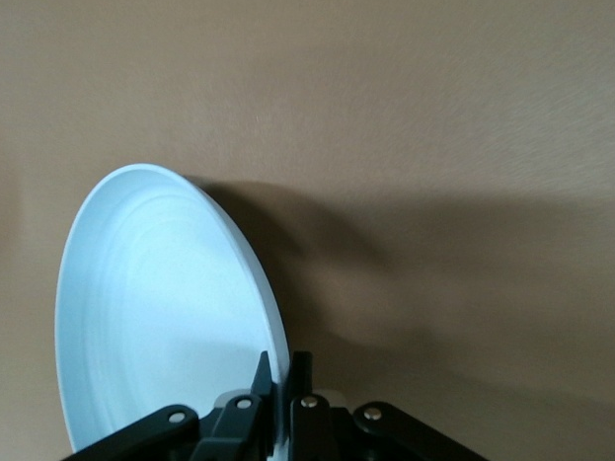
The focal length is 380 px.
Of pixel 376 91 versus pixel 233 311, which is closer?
pixel 376 91

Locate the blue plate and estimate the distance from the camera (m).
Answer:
(162, 311), 0.224 m

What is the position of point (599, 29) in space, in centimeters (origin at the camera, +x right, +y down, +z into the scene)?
(9.4, -6.4, 12.1)

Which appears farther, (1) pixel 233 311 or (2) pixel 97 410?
(2) pixel 97 410

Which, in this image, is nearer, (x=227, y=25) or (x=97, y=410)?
(x=227, y=25)

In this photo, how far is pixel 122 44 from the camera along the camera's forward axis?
23.9cm

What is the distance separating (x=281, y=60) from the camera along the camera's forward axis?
7.17 inches

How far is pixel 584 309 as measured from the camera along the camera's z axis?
13.0 centimetres

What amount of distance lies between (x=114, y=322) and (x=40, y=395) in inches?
6.55

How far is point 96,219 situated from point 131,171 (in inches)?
2.03

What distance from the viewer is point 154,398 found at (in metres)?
0.228

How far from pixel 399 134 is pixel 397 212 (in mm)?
32

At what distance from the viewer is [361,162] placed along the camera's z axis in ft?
0.548

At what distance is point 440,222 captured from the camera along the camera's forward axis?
15.3 cm

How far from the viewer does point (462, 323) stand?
152 millimetres

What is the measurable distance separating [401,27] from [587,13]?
0.062 metres

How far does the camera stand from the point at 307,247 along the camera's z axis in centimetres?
18.5

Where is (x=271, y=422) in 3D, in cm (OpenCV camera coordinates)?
(-1.2, 6.6, 12.9)
